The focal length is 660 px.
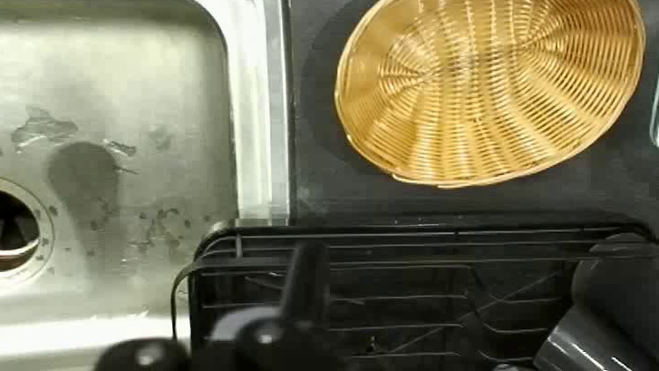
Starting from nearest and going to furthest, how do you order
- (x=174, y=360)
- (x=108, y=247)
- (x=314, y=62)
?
(x=174, y=360)
(x=314, y=62)
(x=108, y=247)

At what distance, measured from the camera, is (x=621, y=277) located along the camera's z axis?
1.661ft

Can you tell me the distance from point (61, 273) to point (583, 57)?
52.2cm

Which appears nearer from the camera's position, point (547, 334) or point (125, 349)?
point (125, 349)

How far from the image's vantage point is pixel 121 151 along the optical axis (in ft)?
2.081

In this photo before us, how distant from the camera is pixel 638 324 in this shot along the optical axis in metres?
0.504

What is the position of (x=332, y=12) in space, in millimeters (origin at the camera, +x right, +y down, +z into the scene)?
(3, -126, 491)

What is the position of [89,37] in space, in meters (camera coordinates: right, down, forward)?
(-0.202, -0.125, 0.590)

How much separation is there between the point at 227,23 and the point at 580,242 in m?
0.305

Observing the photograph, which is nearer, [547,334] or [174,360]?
[174,360]

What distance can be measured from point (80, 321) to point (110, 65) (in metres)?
0.258

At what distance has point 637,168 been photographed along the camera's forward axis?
56.1 centimetres

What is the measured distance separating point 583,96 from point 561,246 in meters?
0.122

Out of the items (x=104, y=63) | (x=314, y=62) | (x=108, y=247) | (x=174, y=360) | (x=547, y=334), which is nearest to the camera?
(x=174, y=360)

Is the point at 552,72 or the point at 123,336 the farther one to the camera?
the point at 123,336

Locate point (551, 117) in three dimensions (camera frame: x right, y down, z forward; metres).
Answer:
(0.175, -0.054, 0.513)

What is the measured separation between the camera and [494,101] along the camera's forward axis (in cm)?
52.4

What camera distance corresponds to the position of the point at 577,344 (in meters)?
0.502

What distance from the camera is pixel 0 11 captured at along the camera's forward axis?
1.849ft

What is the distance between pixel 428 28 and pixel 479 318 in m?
0.238

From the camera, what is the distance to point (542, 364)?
20.25 inches

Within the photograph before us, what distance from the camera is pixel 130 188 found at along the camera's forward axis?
0.648 metres

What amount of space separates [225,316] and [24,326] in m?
0.287
